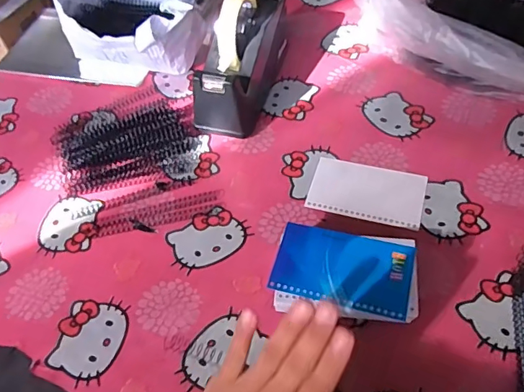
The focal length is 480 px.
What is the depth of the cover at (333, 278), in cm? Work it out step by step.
Edge pixels: (273, 265), (417, 280)
Actual size ~ 13.9 cm
Apparent size = sqrt((417 - 273)**2 + (280 - 265)**2) = 145 px
Depth = focal length * actual size / apparent size = 480 * 13.9 / 145 = 46.0 cm
